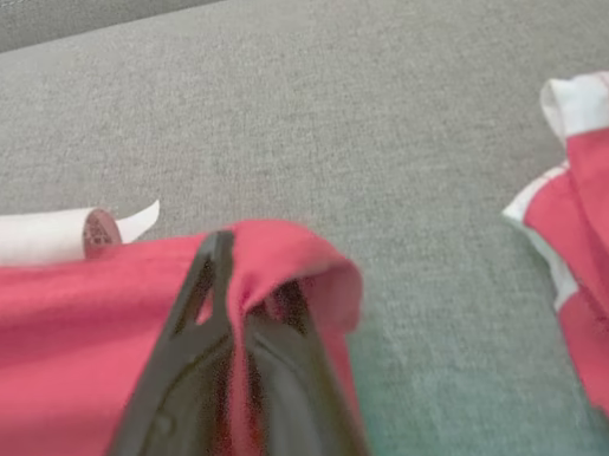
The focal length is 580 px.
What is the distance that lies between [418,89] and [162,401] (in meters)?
0.167

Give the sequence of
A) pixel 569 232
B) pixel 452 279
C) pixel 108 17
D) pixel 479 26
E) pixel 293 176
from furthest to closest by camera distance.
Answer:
pixel 108 17, pixel 479 26, pixel 293 176, pixel 452 279, pixel 569 232

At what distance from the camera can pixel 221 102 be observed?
0.220 m

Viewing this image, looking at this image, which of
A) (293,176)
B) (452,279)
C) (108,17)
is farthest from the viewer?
(108,17)

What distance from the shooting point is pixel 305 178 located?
188mm

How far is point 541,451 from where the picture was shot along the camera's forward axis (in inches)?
5.36

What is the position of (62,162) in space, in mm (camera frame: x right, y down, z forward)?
(-91, -25, 210)

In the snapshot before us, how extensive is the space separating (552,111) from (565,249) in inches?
1.45

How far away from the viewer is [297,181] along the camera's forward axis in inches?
7.42

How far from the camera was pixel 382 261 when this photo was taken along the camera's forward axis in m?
0.167

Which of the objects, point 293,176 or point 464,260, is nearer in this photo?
point 464,260

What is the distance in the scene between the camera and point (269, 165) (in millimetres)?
194

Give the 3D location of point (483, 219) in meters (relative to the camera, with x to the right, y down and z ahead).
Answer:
(0.050, -0.003, 0.171)

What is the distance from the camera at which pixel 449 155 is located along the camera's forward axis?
187 mm

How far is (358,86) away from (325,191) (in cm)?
5.2

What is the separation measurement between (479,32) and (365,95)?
0.054 m

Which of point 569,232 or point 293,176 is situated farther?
point 293,176

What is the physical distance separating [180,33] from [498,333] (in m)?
0.196

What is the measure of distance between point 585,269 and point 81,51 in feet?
0.787

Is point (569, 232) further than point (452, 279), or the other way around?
point (452, 279)

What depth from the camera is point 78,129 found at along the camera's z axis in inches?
8.76

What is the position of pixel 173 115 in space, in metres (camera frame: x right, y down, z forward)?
(-0.050, -0.044, 0.219)

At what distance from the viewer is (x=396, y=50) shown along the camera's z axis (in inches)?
8.92
